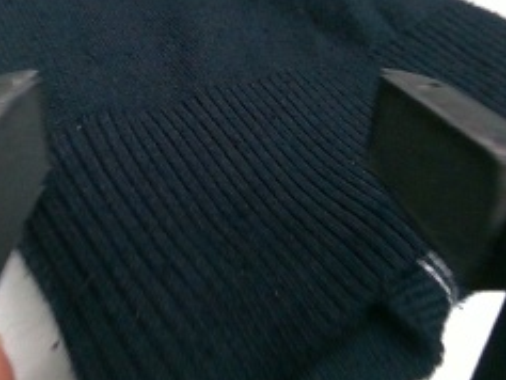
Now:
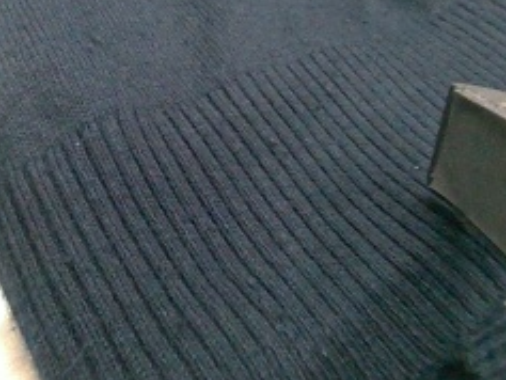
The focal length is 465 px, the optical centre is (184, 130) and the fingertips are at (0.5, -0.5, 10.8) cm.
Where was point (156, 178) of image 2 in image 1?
[142, 158]
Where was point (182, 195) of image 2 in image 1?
[164, 172]
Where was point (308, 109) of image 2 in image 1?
[266, 117]
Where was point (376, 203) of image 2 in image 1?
[320, 189]
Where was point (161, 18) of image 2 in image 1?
[144, 43]
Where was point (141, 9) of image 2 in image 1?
[128, 36]
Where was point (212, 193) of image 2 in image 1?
[188, 172]
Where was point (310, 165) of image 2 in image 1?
[267, 159]
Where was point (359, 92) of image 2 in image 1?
[308, 107]
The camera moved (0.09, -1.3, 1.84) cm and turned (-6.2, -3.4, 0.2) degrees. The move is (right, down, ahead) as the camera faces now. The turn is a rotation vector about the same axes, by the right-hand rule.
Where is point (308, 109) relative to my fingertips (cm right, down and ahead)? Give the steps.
Same point in image 1: (266, 117)
Lens distortion: small
Without the rotation = (266, 117) rotated by (6.2, 3.4, -0.2) degrees = (296, 65)
Parallax in y = 65 − 109 = -44 px
Pixels from centre = 65 − 130 = -65 px
Depth = (focal length × move down − pixels from centre × move ahead) / parallax = (465 × (-1.3) − (-65) × 1.84) / (-44) = (-604.5 − (-119.6)) / (-44) = -484.9 / (-44) = 11.0 cm
Right of the camera = (x − centre x) × depth / focal length = (308 − 184) × 11.0 / 465 = 2.9 cm
Down from the camera = (y − centre y) × depth / focal length = (109 − 130) × 11.0 / 465 = -0.5 cm
From the fingertips = (right, down, depth) − fingertips = (2.9, -0.5, 11.0) − (0.5, -0.5, 10.8) = (2.4, 0.0, 0.2) cm
Between the fingers? maybe
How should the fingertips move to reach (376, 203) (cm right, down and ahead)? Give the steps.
Same point in image 1: (320, 189)
Lens distortion: small
Without the rotation = (320, 189) rotated by (6.2, 3.4, -0.2) degrees = (349, 138)
Parallax in y = 138 − 203 = -65 px
Pixels from centre = 138 − 130 = 8 px
Depth = (focal length × move down − pixels from centre × move ahead) / parallax = (465 × (-1.3) − 8 × 1.84) / (-65) = (-604.5 − 14.72) / (-65) = -619.22 / (-65) = 9.5 cm
Right of the camera = (x − centre x) × depth / focal length = (376 − 184) × 9.5 / 465 = 3.9 cm
Down from the camera = (y − centre y) × depth / focal length = (203 − 130) × 9.5 / 465 = 1.5 cm
From the fingertips = (right, down, depth) − fingertips = (3.9, 1.5, 9.5) − (0.5, -0.5, 10.8) = (3.4, 2.0, -1.3) cm
Between the fingers? maybe
